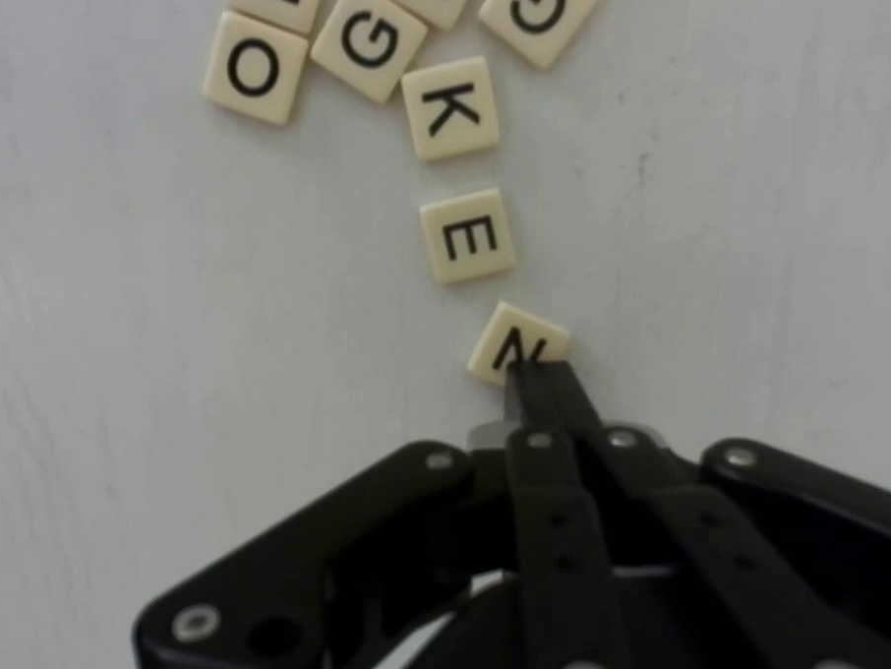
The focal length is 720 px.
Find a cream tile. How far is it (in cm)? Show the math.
Pixel: (259, 52)
Endpoints: (210, 54), (298, 83)
Apparent size = √((298 − 210)² + (83 − 54)²) = 93 px
Actual size ≈ 1.9 cm
Depth = focal length × actual size ÷ apparent size = 720 × 1.9 ÷ 93 = 14.7 cm
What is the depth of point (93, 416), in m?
0.181
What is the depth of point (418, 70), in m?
0.156
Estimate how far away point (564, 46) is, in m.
0.157
